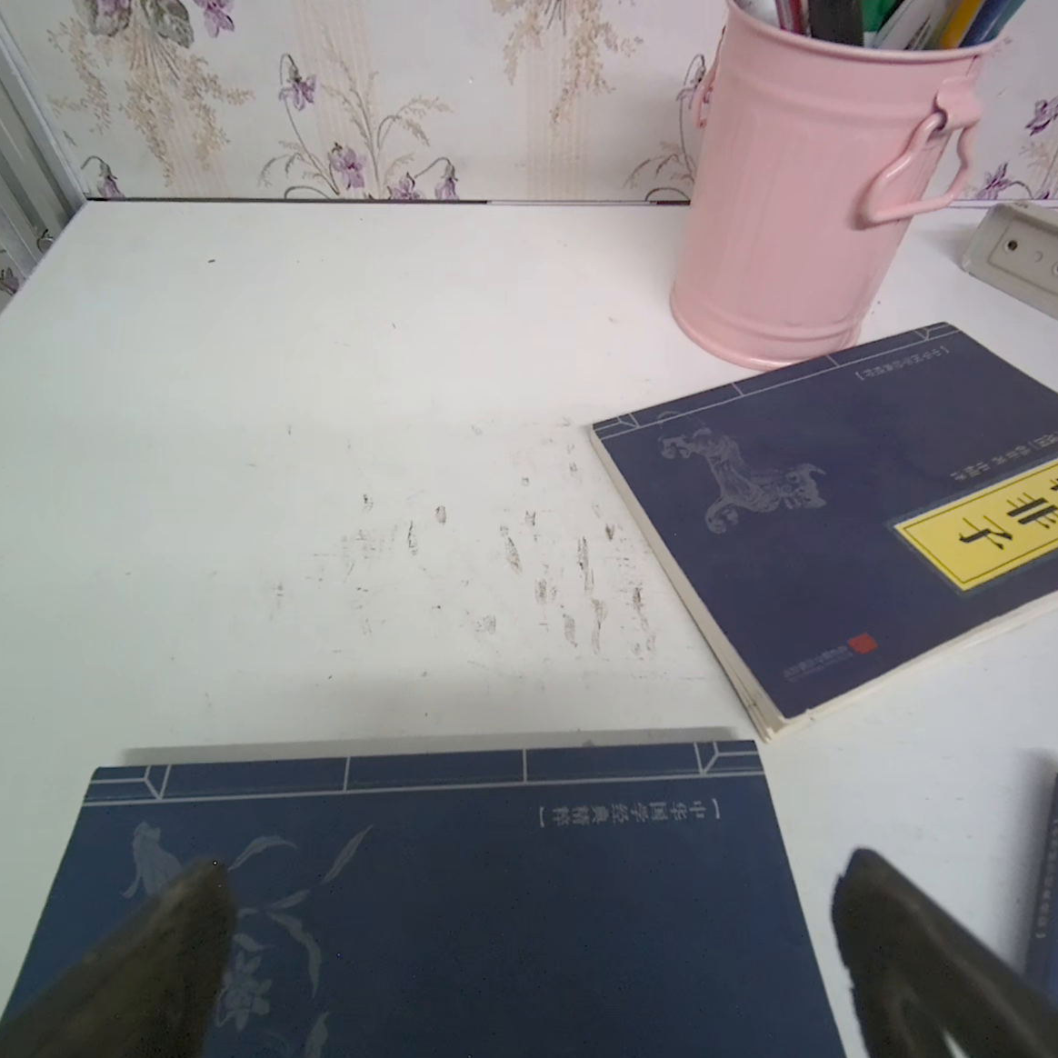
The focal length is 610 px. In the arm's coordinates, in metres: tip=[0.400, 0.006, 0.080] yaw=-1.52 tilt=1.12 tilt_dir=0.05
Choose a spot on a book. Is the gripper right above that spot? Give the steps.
Book: at (476, 943)
Where the gripper would land: (543, 938)
Offset right in the image ≈ -0.016 m
Offset up in the image ≈ -0.001 m
Image right, in the arm's axes = (cos(yaw), sin(yaw)) = (cos(-1.52), sin(-1.52)) = (0.051, -0.999)
Image up, in the arm's axes = (-sin(yaw), cos(yaw)) = (0.999, 0.051)
Move = offset right * image right + offset up * image up = -0.016 * (0.051, -0.999) + (-0.001) * (0.999, 0.051) = (-0.002, 0.016) m
New position = tip + move = (0.400, 0.006) + (-0.002, 0.016) = (0.398, 0.022) m
Distance to move = sqrt((-0.002)^2 + 0.016^2) = 0.016 m
Lined up (within 0.02 m)? 0.016 < 0.02, so yes
